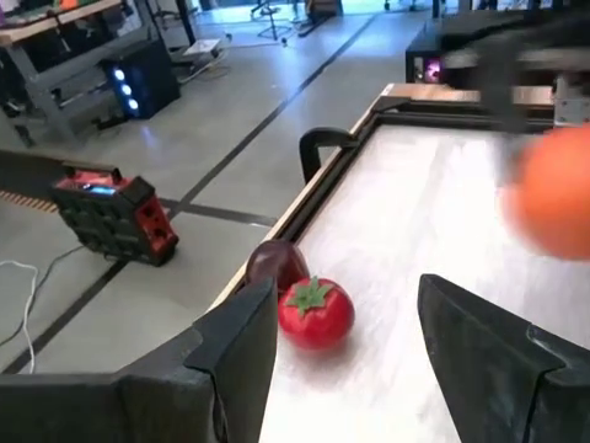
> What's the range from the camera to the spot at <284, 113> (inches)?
Roughly 118.6 inches.
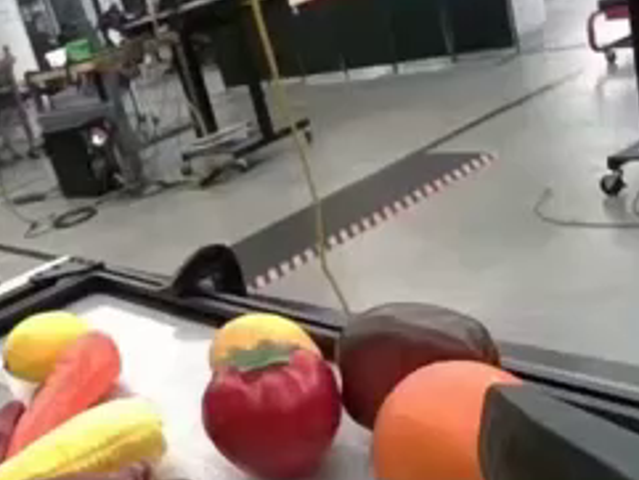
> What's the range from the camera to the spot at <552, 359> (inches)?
Roughly 87.3 inches.
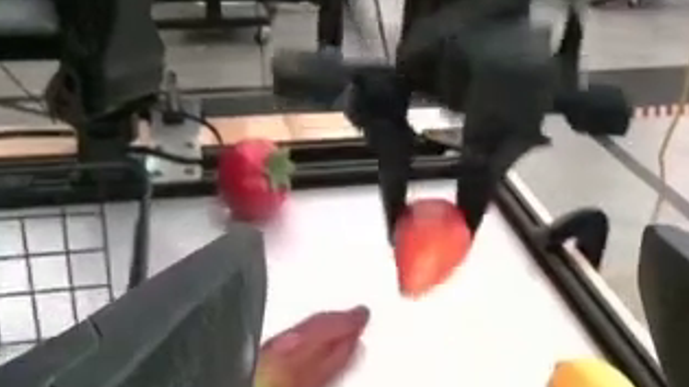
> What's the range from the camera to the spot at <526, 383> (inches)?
Roughly 19.4 inches.
